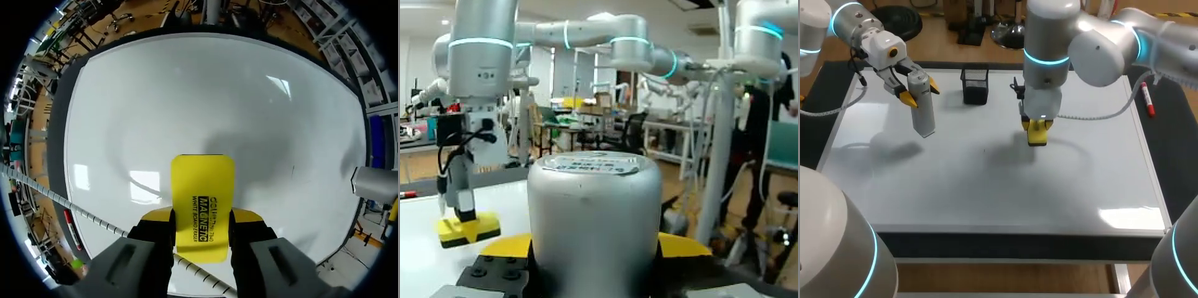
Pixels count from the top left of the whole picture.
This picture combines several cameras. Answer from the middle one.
is the probe at (x=594, y=237) behind the spot at pixel (x=489, y=2) depth-wise
Yes or no?
No.
is the spot at pixel (x=759, y=9) behind the spot at pixel (x=712, y=53) depth-wise
Yes or no?
No.
is the spot at pixel (x=491, y=11) behind the spot at pixel (x=754, y=246) depth-wise
Yes or no?
No.
is the spot at pixel (x=784, y=216) behind the spot at pixel (x=512, y=43) depth-wise
Yes or no?
Yes.
Distance from the spot at pixel (x=491, y=11) to the probe at (x=594, y=237)?
0.306 m.
Kindly provide the distance between the spot at pixel (x=712, y=53) and the spot at pixel (x=754, y=246).
4.401 m.
